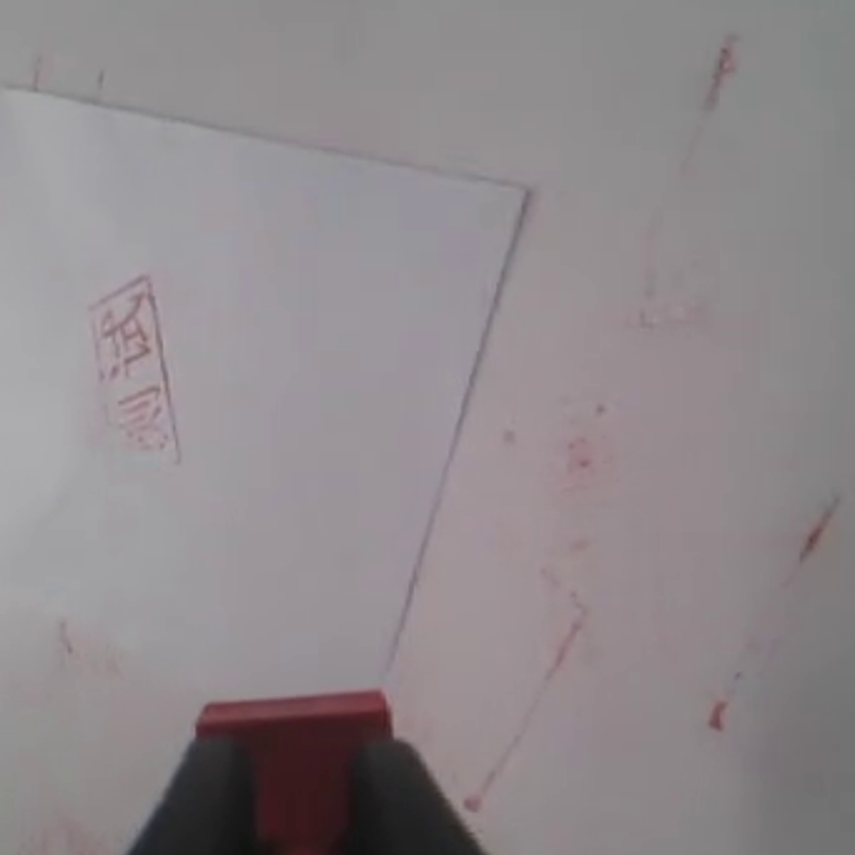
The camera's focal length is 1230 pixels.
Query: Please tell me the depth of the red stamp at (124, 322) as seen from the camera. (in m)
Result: Approx. 0.253 m.
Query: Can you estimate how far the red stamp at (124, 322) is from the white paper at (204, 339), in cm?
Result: Approx. 2.3 cm.
